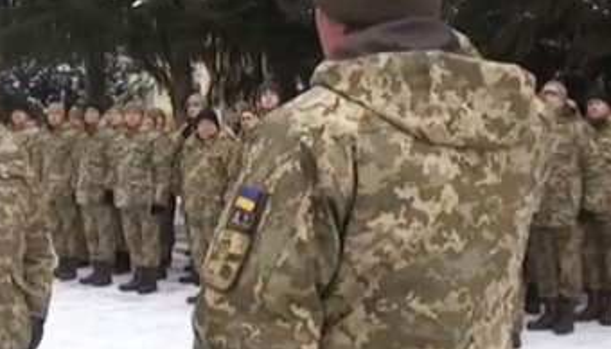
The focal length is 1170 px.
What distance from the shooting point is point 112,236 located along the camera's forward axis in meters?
11.9

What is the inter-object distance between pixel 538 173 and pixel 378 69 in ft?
1.46

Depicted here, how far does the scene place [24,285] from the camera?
3897 millimetres

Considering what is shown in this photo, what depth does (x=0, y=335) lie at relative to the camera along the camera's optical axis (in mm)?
3728

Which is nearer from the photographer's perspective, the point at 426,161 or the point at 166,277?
the point at 426,161

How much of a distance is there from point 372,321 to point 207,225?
858 cm

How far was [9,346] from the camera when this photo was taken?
3.77m

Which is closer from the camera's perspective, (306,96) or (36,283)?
(306,96)

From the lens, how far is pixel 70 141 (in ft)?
40.4

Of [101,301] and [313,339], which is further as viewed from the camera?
[101,301]

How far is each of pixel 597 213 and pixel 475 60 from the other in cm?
748

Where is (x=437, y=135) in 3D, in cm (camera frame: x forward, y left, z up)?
(199, -22, 7)

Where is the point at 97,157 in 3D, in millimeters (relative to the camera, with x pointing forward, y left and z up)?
(11634, 2077, 171)

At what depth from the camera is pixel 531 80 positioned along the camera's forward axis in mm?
2116

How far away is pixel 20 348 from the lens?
12.6 ft

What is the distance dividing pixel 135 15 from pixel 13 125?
4114mm

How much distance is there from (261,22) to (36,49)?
13.1 feet

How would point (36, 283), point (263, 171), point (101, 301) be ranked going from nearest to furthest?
point (263, 171)
point (36, 283)
point (101, 301)

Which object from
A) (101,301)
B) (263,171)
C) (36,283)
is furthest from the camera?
(101,301)

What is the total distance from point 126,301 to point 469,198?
8671 mm

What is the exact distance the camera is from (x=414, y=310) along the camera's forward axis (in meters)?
2.01

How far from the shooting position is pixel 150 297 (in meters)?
10.7

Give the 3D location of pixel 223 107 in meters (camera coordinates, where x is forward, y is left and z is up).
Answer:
(21.23, 1.49, 1.23)
